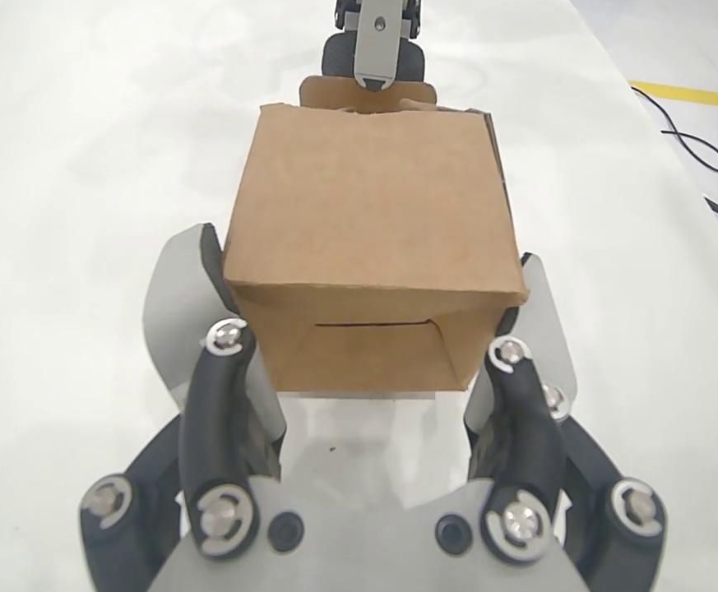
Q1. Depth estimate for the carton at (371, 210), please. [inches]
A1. 4.6 in.

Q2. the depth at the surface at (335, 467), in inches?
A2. Approximately 6.5 in.

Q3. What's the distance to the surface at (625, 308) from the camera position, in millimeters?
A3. It's about 215 mm away.

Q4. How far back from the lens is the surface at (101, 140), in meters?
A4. It's about 0.242 m away.

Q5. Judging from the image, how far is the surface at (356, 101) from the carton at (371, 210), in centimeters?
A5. Straight line: 11.2 cm.

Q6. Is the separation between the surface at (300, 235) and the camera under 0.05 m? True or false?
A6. False.

